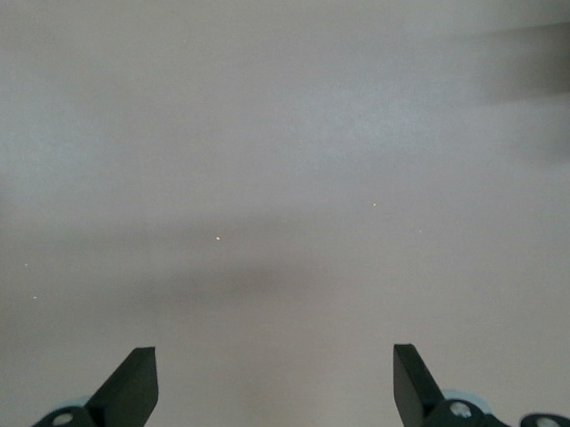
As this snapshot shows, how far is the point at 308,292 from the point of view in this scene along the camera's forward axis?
0.634 m

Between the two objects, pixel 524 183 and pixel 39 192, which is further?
pixel 39 192

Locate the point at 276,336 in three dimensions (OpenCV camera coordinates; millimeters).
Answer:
(-14, 196, 647)

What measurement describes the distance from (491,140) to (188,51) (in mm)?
471

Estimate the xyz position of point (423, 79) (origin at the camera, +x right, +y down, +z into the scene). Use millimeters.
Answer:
(205, -198, 581)

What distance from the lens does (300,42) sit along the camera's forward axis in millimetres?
585

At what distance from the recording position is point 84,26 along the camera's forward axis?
60.3 centimetres

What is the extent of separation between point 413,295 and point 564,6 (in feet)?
1.569

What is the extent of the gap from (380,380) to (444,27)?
0.553m

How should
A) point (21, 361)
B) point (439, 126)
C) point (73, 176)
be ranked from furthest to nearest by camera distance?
point (21, 361) > point (73, 176) > point (439, 126)

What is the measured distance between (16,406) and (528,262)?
867 millimetres

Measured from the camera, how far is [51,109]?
0.623 m

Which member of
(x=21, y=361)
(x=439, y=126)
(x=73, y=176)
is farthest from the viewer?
(x=21, y=361)

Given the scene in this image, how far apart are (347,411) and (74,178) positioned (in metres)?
0.574

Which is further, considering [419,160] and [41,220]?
[41,220]

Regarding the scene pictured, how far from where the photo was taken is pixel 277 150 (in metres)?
0.608

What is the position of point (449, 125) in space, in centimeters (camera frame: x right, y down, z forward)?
(24.6, -13.2, 58.6)

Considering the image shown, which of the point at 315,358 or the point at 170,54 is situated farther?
the point at 315,358

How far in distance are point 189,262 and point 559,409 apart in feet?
2.099

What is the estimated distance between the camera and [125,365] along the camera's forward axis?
6.16 inches

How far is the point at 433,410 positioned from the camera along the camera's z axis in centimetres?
11.2

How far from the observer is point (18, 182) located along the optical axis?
2.104 feet

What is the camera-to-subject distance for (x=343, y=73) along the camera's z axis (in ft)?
1.926
